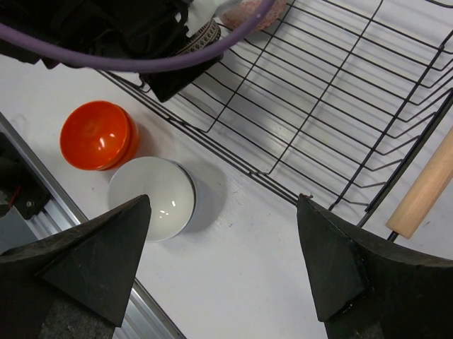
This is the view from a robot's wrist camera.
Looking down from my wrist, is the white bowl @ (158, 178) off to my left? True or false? True
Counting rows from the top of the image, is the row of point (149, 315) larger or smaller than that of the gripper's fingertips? Larger
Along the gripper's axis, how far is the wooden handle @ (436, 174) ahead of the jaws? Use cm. Roughly 4.4 cm
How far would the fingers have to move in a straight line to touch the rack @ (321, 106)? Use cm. Roughly 32.1 cm
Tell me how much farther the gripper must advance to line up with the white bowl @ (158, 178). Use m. Roughly 0.183 m
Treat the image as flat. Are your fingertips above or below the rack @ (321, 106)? Below
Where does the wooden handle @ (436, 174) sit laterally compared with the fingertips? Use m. Right: 0.154 m
